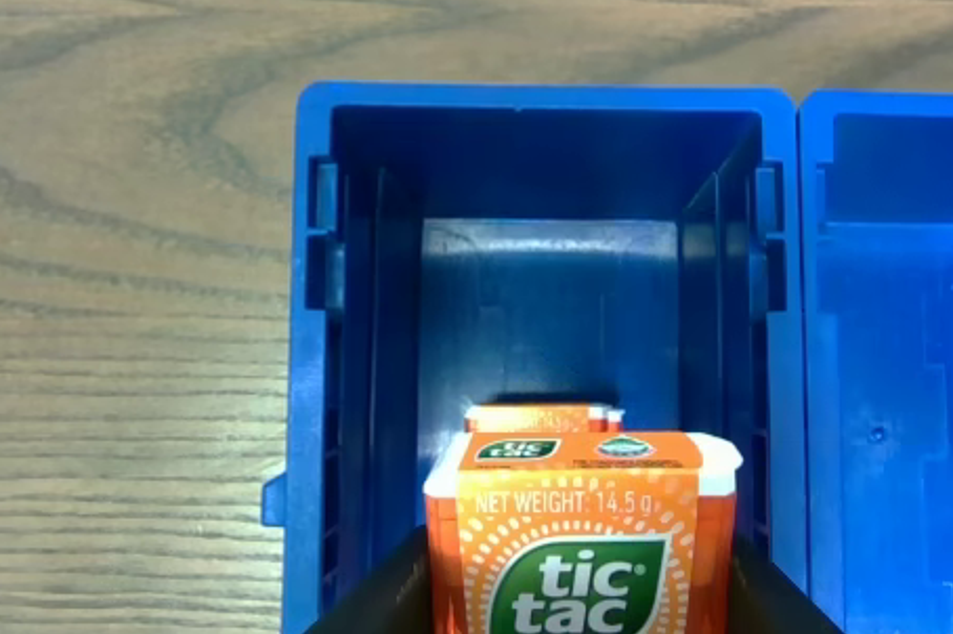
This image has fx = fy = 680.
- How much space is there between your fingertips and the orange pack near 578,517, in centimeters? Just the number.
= 2.7
